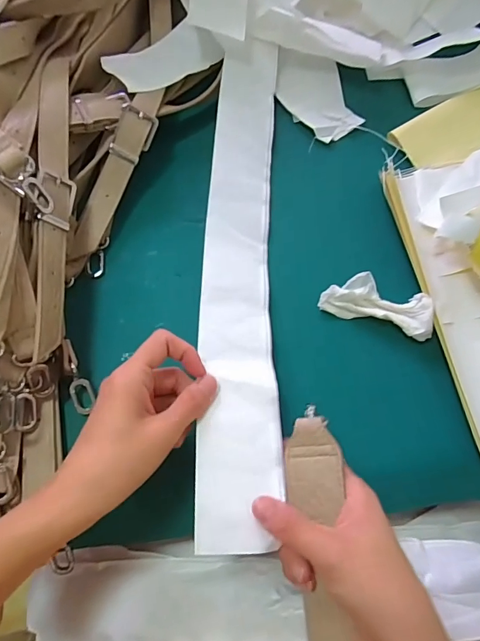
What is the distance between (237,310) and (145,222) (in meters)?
0.140

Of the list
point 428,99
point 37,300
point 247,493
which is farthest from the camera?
point 428,99

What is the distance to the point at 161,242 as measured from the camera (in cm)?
40.3

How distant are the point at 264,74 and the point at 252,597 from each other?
487 mm

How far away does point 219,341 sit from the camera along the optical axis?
1.089 feet

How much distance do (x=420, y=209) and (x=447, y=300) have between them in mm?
96

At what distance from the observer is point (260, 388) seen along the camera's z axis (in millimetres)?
314

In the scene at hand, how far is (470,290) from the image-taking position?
0.375 m

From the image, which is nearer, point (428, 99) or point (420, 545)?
point (420, 545)

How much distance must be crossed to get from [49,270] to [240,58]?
1.001 ft

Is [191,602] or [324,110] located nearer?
[191,602]

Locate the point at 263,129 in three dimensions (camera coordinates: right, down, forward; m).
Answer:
(0.024, -0.201, 0.435)

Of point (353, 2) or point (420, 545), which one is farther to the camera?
point (353, 2)

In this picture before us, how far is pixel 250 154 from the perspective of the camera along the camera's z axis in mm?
418

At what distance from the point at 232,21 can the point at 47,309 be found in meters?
0.349

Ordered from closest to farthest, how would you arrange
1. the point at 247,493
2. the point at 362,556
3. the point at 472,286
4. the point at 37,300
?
the point at 362,556 → the point at 247,493 → the point at 37,300 → the point at 472,286

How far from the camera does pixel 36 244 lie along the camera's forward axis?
1.051 feet

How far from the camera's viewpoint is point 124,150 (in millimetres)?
391

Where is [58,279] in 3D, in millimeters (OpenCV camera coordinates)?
(-144, -33, 328)

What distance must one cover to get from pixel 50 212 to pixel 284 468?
0.267 m

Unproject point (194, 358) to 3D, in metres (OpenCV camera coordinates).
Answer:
(-0.033, 0.028, 0.300)

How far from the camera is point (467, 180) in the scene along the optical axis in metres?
0.409

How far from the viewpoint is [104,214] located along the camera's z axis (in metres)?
0.389
